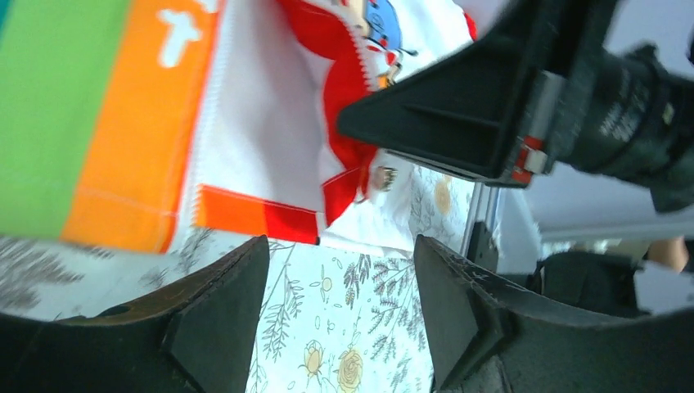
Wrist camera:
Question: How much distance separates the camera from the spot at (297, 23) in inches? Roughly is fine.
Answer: roughly 9 inches

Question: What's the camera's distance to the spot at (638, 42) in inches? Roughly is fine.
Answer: roughly 17 inches

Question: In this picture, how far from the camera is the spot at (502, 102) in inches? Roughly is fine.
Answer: roughly 6 inches

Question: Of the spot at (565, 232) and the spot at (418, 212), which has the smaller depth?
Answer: the spot at (418, 212)

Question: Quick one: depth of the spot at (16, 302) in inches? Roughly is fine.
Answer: roughly 5 inches

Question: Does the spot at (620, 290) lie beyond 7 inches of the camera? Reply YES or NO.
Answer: YES

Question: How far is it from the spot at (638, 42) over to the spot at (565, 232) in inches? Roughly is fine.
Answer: roughly 14 inches

